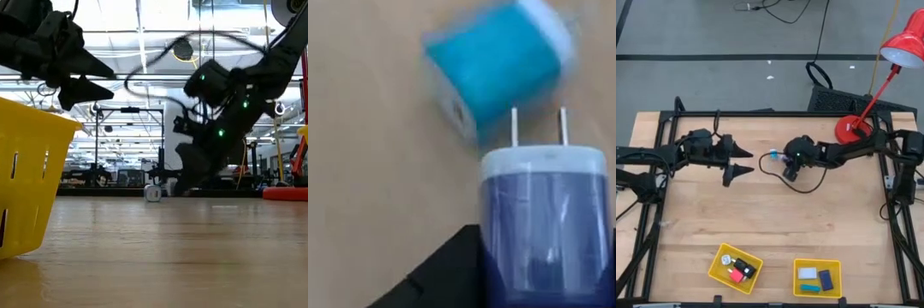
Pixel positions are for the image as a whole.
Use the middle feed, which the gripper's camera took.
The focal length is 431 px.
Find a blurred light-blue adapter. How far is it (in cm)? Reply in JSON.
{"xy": [498, 59], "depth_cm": 10.2}
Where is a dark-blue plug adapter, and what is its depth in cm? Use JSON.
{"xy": [546, 240], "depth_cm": 8.1}
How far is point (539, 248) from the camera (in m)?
0.08
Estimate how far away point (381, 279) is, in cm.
11.0
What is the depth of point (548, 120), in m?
0.13
